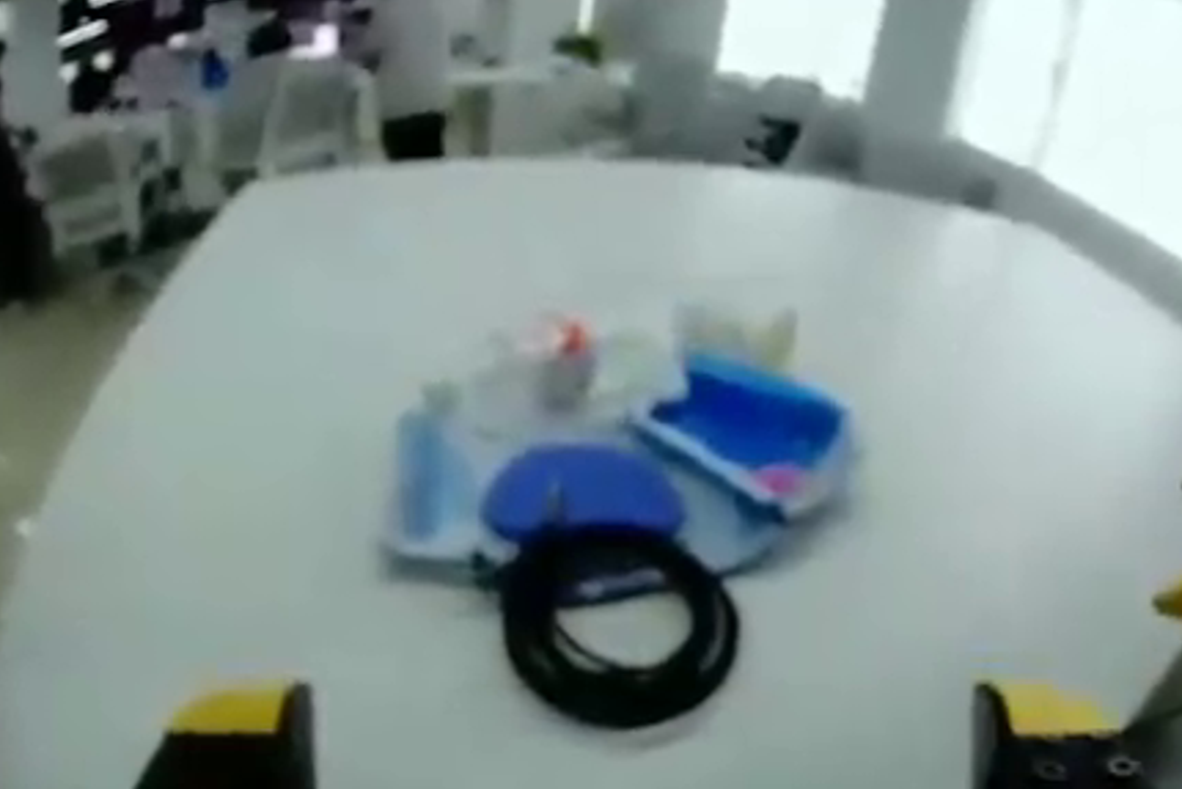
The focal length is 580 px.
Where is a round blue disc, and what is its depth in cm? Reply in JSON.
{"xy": [584, 498], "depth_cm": 31.5}
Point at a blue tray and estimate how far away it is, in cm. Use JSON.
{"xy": [751, 427], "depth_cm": 35.8}
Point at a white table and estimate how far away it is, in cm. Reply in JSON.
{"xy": [284, 438], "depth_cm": 33.5}
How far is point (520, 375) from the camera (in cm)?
35.8
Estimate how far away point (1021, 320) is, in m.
0.74
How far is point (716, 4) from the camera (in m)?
3.65
